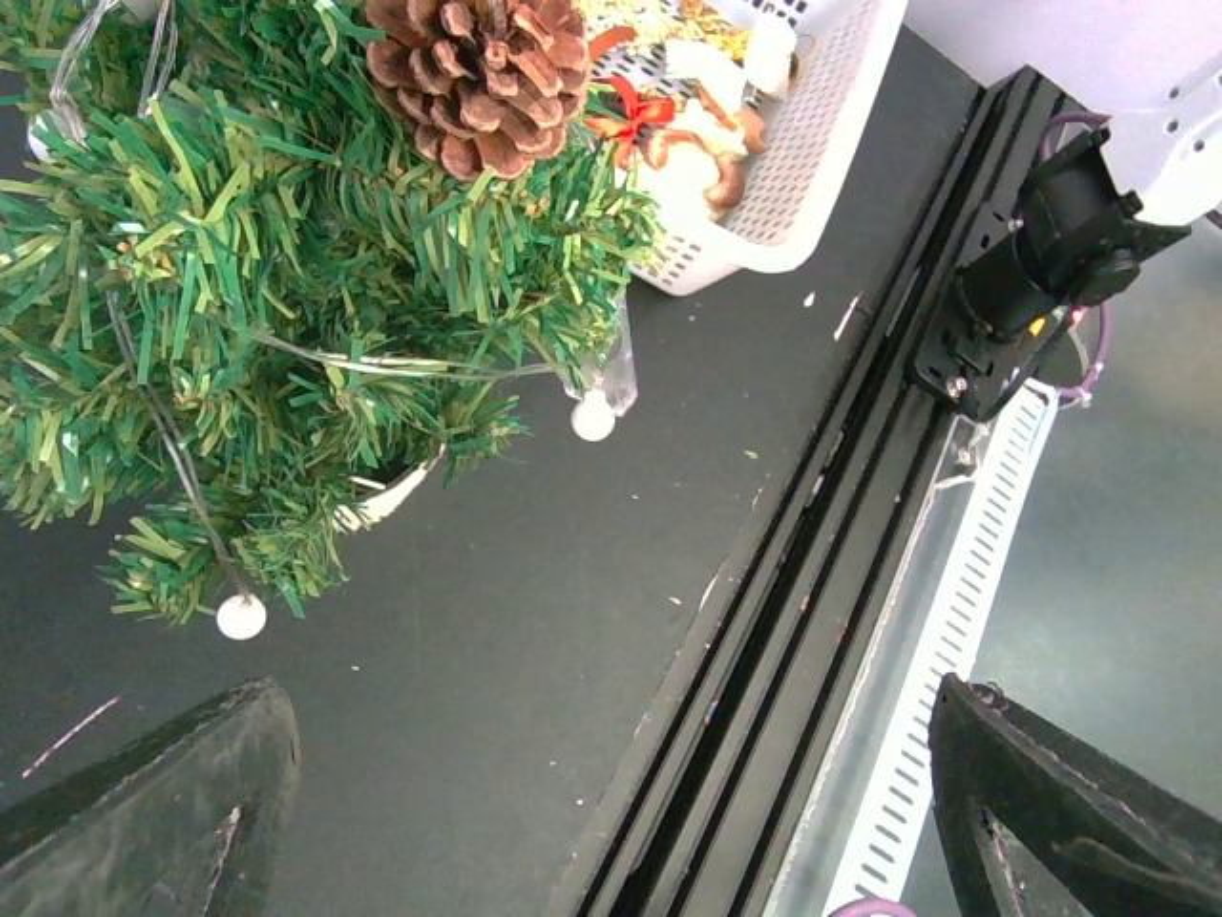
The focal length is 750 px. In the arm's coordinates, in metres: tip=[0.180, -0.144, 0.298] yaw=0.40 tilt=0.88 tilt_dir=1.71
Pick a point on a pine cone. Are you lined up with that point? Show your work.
Pine cone: pixel (485, 77)
Going straight down, the gripper lands at: (436, 758)
Error right in the picture ≈ -0.025 m, after correcting for the viewing angle (in raw pixels, the point is right of the landing spot)
Error up in the picture ≈ 0.110 m
Picture right, in the arm's axes = (cos(yaw), sin(yaw)) = (cos(0.40), sin(0.40)) = (0.921, 0.389)
Picture up, in the arm's axes = (-sin(yaw), cos(yaw)) = (-0.389, 0.921)
Move = error right × picture right + error up × picture up = -0.025 × (0.921, 0.389) + 0.110 × (-0.389, 0.921) = (-0.066, 0.092) m
Goal = tip + move = (0.180, -0.144) + (-0.066, 0.092) = (0.114, -0.052) m
Distance to move = √((-0.066)² + 0.092²) = 0.113 m
Lined up (within 0.02 m)? 0.113 ≥ 0.02, so no
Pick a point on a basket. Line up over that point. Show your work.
Basket: pixel (774, 237)
Going straight down, the gripper lands at: (436, 758)
Error right in the picture ≈ 0.149 m
Error up in the picture ≈ 0.270 m
Picture right, in the arm's axes = (cos(yaw), sin(yaw)) = (cos(0.40), sin(0.40)) = (0.921, 0.389)
Picture up, in the arm's axes = (-sin(yaw), cos(yaw)) = (-0.389, 0.921)
Move = error right × picture right + error up × picture up = 0.149 × (0.921, 0.389) + 0.270 × (-0.389, 0.921) = (0.032, 0.307) m
Goal = tip + move = (0.180, -0.144) + (0.032, 0.307) = (0.212, 0.163) m
Distance to move = √(0.032² + 0.307²) = 0.309 m
Lined up to begin with (within 0.02 m)? 0.309 ≥ 0.02, so no
